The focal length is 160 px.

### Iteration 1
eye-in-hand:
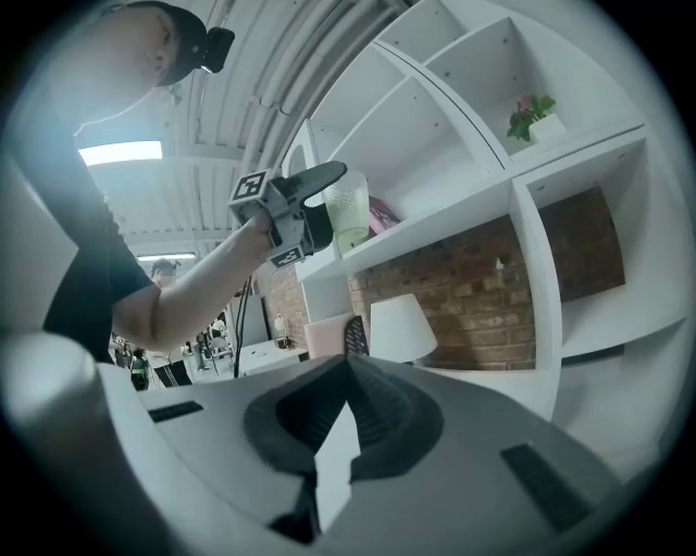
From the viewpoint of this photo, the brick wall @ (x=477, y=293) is 0.44 m away.
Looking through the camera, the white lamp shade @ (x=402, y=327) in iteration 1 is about 0.42 m away.

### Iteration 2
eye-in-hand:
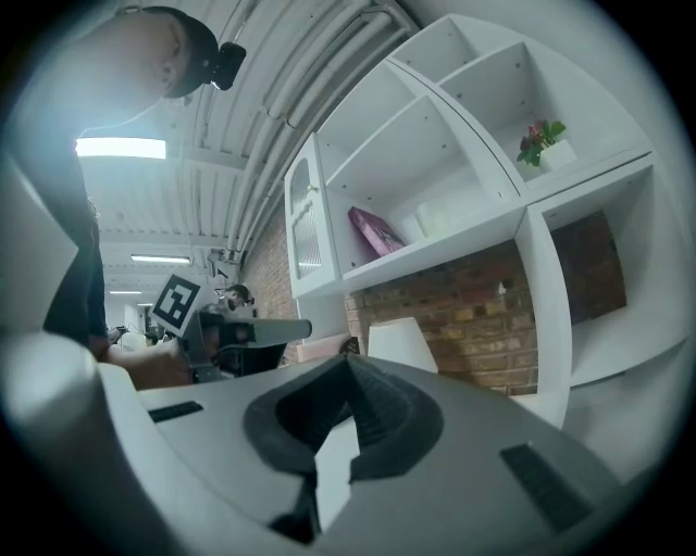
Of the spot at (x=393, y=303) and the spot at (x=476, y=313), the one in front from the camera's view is the spot at (x=476, y=313).
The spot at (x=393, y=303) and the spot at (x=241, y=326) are 0.59 m apart.
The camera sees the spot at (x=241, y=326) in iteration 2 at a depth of 0.14 m.
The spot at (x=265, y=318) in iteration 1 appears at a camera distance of 2.52 m.
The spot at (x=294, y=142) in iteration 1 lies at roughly 0.61 m from the camera.
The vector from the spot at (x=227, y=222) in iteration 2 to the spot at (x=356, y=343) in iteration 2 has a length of 2.87 m.
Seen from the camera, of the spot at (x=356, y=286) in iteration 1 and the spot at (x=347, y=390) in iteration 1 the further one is the spot at (x=356, y=286) in iteration 1.
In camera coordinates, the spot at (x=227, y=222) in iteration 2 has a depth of 2.31 m.
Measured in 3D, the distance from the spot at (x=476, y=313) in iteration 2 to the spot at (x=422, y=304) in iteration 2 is 0.19 m.
